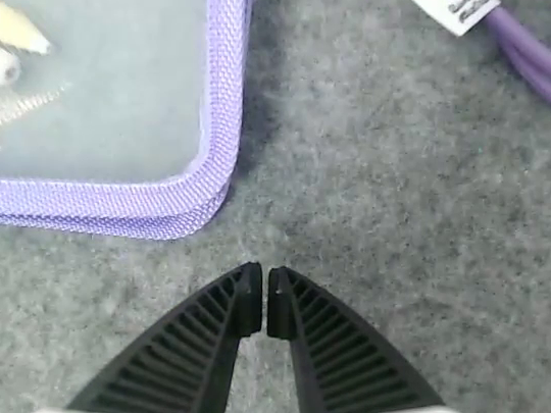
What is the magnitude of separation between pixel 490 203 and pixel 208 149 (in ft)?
0.276

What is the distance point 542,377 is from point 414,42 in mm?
105

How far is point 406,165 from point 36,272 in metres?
0.120

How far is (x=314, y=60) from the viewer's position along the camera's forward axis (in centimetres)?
14.6

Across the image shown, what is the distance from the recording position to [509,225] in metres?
0.131

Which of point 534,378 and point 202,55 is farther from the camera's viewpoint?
point 202,55

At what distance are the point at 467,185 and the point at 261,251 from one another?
2.55 inches

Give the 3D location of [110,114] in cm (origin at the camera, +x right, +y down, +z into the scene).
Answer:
(-5.3, -3.0, 15.3)

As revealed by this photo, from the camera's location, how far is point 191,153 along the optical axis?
0.483ft

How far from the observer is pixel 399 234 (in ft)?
0.442

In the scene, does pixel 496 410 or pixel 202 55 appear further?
pixel 202 55

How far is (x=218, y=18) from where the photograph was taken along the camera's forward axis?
0.132 m

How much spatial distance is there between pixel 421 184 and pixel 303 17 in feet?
0.215

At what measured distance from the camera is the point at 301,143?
0.468 ft

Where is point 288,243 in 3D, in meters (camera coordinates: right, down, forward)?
(0.004, 0.011, 0.139)

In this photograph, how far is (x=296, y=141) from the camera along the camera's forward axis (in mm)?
143

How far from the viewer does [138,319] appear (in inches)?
5.61

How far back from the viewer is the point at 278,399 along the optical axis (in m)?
0.134

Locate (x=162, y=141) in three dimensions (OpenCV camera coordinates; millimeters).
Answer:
(-36, -21, 149)

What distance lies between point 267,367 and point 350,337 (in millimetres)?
44
